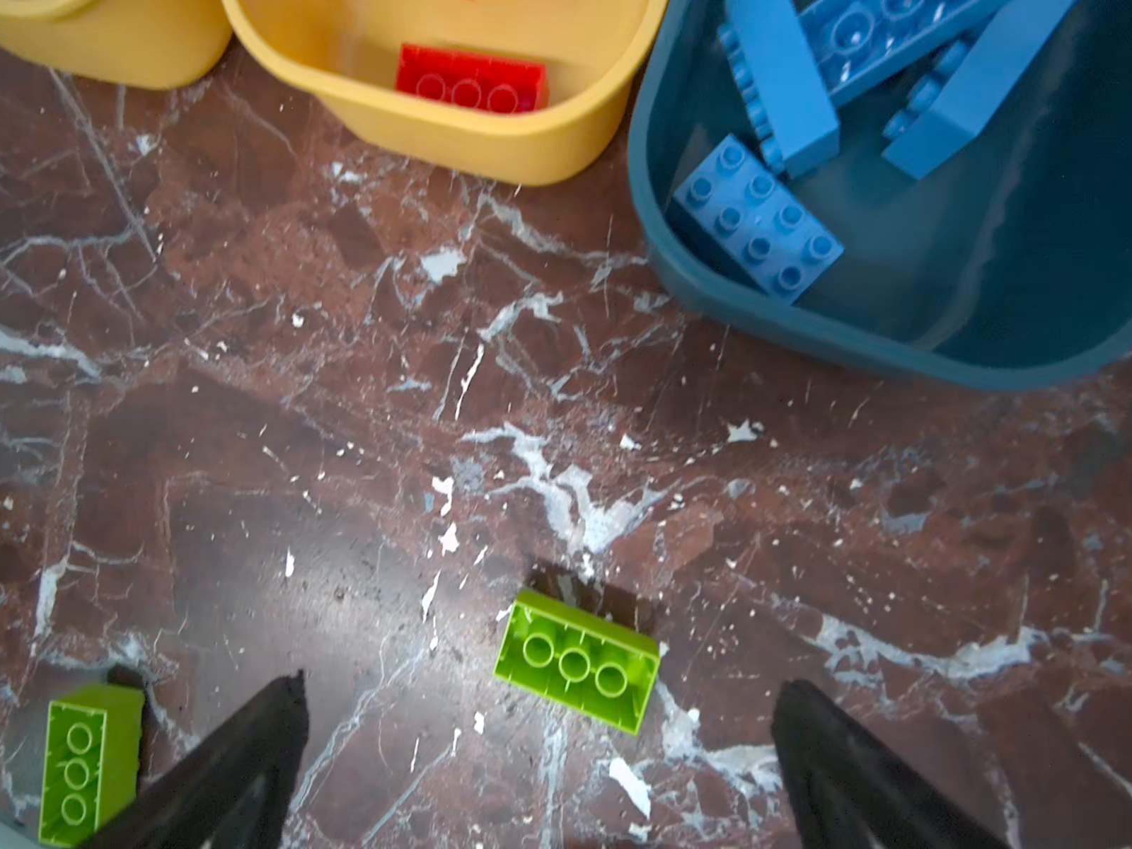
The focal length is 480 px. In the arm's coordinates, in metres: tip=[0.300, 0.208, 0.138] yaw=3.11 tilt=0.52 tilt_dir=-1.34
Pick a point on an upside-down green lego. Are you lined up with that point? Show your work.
Upside-down green lego: at (576, 672)
Spot straight below the gripper: (569, 553)
Error right in the picture ≈ 0.004 m
Error up in the picture ≈ -0.042 m
Picture right, in the arm's axes = (cos(yaw), sin(yaw)) = (cos(3.11), sin(3.11)) = (-1.000, 0.032)
Picture up, in the arm's axes = (-sin(yaw), cos(yaw)) = (-0.032, -1.000)
Move = error right × picture right + error up × picture up = 0.004 × (-1.000, 0.032) + (-0.042) × (-0.032, -1.000) = (-0.003, 0.042) m
Target = tip + move = (0.300, 0.208) + (-0.003, 0.042) = (0.297, 0.250) m
Distance to move = √((-0.003)² + 0.042²) = 0.042 m
Lined up (within 0.02 m)? 0.042 ≥ 0.02, so no
